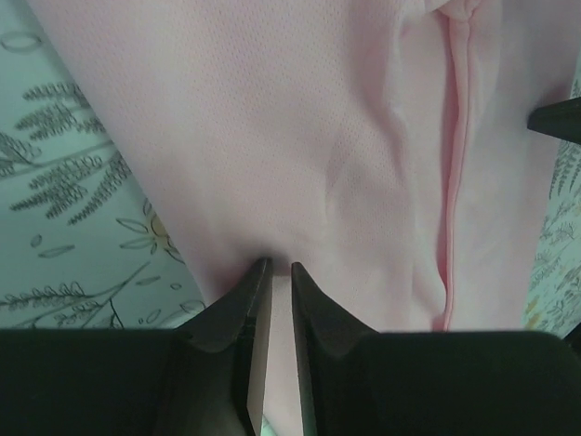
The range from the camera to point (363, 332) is 7.8cm.
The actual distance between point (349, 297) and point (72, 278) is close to 12.6cm.
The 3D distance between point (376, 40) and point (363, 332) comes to 10.1cm.
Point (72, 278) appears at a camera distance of 11.0cm.
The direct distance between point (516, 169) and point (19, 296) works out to 25.4cm.
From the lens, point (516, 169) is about 22.4cm away.
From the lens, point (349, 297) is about 18.7cm away.
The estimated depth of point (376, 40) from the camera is 12.8cm.
